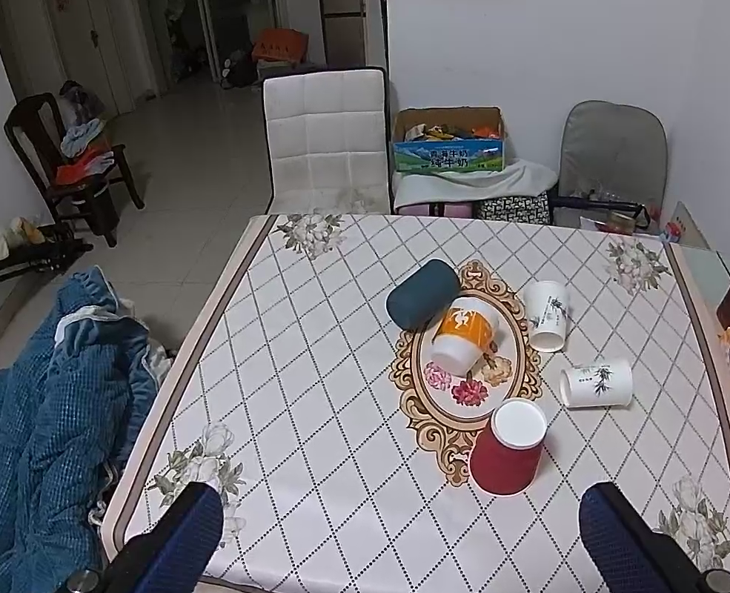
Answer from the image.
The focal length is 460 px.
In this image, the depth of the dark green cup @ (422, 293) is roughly sixty-five centimetres.
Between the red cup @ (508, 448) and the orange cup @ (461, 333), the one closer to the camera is the red cup.
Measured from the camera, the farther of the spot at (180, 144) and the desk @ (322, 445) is the spot at (180, 144).
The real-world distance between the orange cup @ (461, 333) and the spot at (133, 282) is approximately one hundred eighty-eight centimetres.
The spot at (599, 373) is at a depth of fifty-one centimetres.
